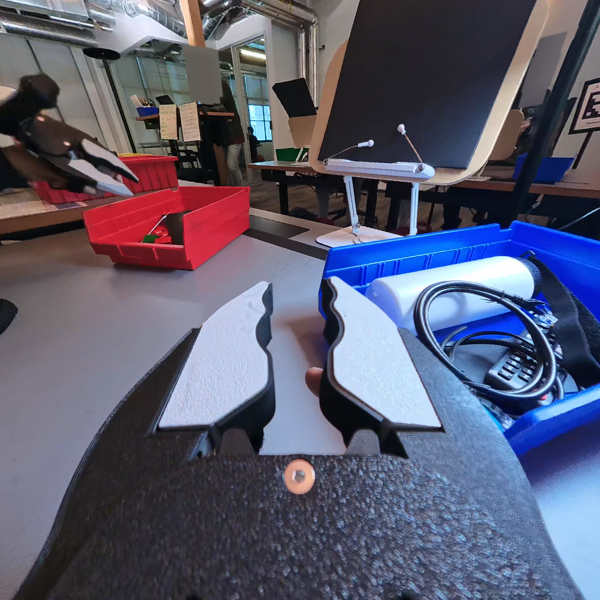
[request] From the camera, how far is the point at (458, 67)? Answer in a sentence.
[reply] It's 36.1 centimetres away.
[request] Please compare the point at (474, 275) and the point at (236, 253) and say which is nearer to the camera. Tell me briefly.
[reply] Should be the point at (474, 275).
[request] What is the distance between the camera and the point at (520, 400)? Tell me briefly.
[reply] Somewhere near 19.0 centimetres.
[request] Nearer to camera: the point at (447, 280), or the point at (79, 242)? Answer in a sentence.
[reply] The point at (447, 280) is closest.
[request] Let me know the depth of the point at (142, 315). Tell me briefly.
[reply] Maybe 35.6 centimetres.
